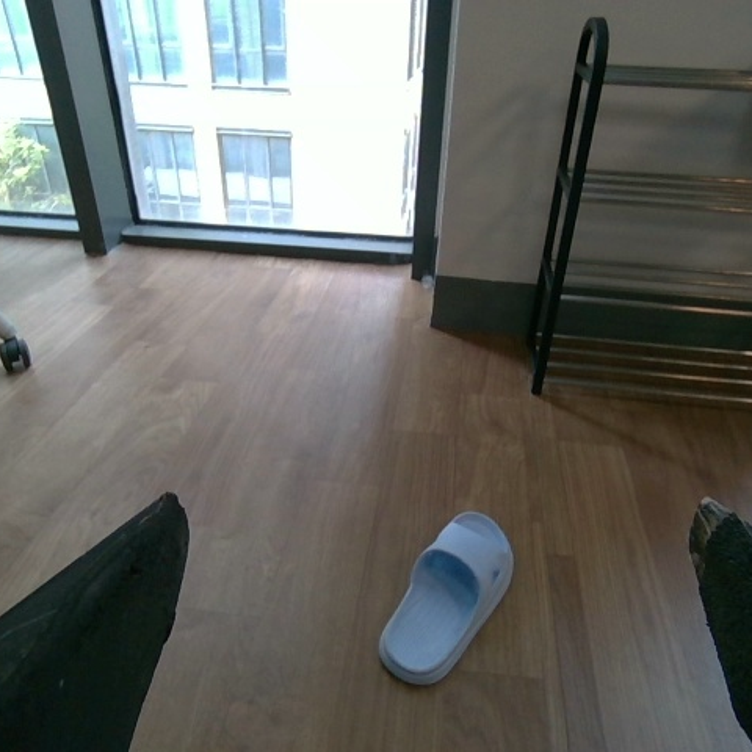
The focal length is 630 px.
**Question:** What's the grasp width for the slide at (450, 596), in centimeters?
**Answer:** Approximately 9.0 centimeters.

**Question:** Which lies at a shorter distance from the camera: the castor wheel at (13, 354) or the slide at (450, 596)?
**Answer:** The slide.

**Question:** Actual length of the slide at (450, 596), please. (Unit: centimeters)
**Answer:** Approximately 19.7 centimeters.

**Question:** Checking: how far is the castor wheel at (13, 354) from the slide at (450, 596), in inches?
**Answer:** Approximately 34.7 inches.

